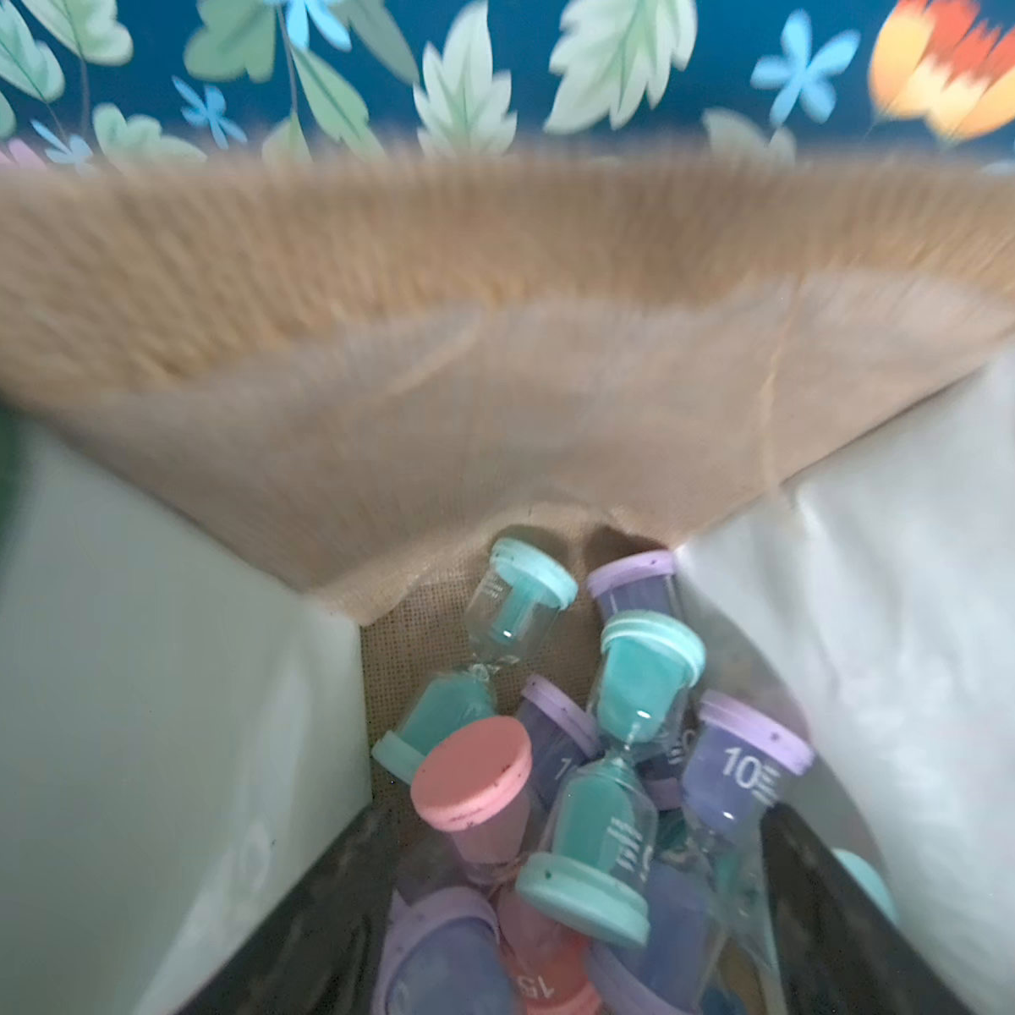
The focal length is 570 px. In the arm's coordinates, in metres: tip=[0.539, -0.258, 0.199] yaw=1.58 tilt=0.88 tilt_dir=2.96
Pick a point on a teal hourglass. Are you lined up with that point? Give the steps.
Teal hourglass: at (624, 774)
Going straight down, the gripper lands at: (517, 794)
Gap right in the image: about 0.035 m
Gap up in the image: about 0.006 m
Image right, in the arm's axes = (cos(yaw), sin(yaw)) = (cos(1.58), sin(1.58)) = (-0.009, 1.000)
Image up, in the arm's axes = (-sin(yaw), cos(yaw)) = (-1.000, -0.009)
Move = gap right * image right + gap up * image up = 0.035 * (-0.009, 1.000) + 0.006 * (-1.000, -0.009) = (-0.006, 0.035) m
Goal = tip + move = (0.539, -0.258) + (-0.006, 0.035) = (0.533, -0.223) m
Distance to move = sqrt((-0.006)^2 + 0.035^2) = 0.036 m
Lined up (within 0.02 m)? 0.036 >= 0.02, so no
